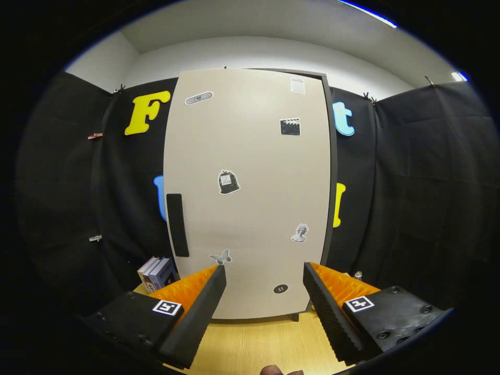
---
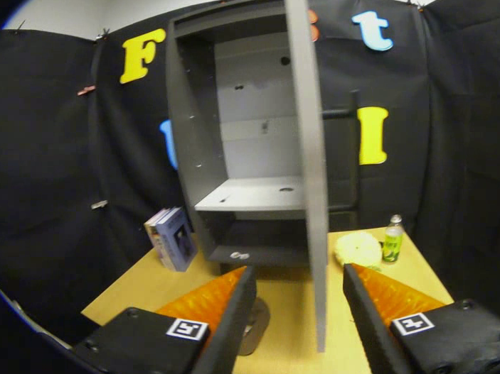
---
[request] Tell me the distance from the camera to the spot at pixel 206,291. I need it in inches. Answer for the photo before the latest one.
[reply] 3.5
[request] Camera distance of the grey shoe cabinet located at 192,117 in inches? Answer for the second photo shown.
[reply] 24.8
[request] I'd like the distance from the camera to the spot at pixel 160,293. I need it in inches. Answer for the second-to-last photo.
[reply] 3.1
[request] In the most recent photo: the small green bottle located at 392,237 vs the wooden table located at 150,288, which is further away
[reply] wooden table
